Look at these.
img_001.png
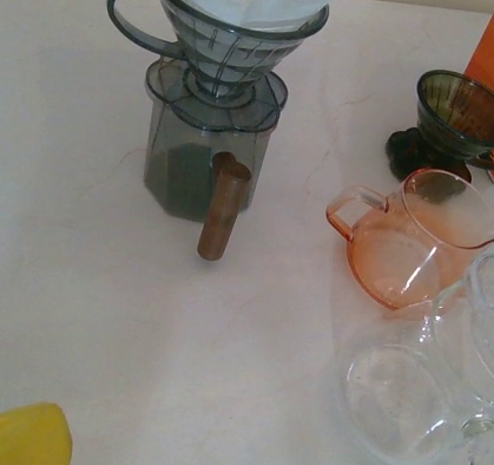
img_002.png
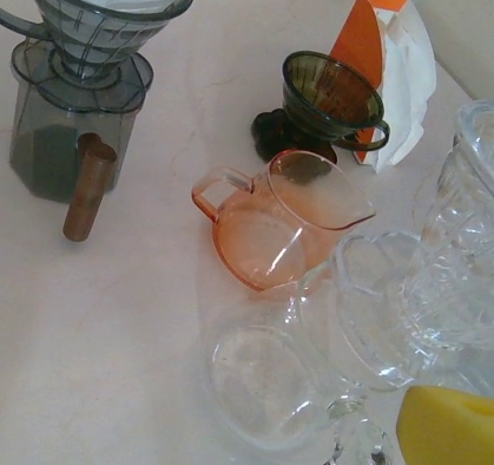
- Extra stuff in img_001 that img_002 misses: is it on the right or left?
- Left.
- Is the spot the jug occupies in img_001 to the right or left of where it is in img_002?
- Right.
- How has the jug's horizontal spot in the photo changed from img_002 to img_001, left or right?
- Right.
